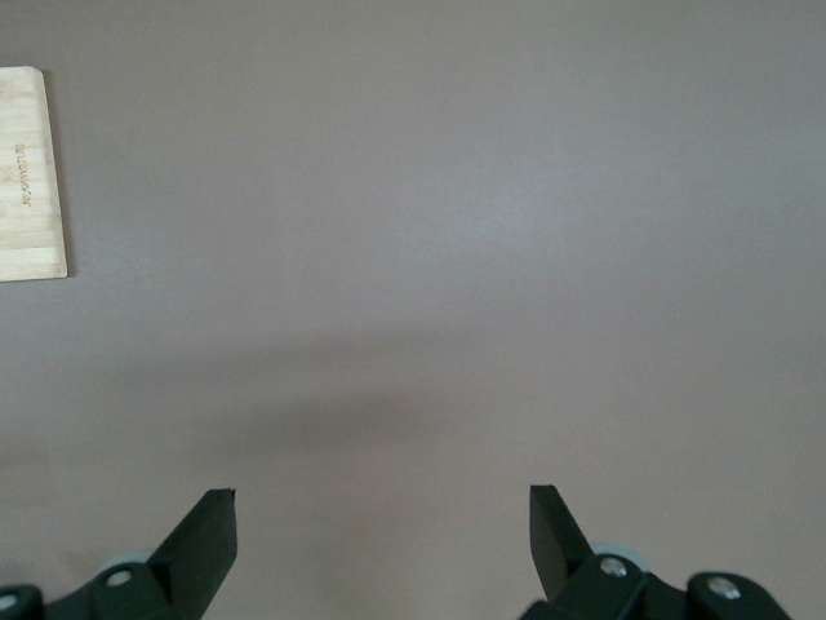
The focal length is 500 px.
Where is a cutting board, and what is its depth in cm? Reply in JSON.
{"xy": [32, 255], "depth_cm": 57.7}
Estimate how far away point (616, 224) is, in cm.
57.2
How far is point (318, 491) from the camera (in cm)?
60.7
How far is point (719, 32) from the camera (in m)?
0.551
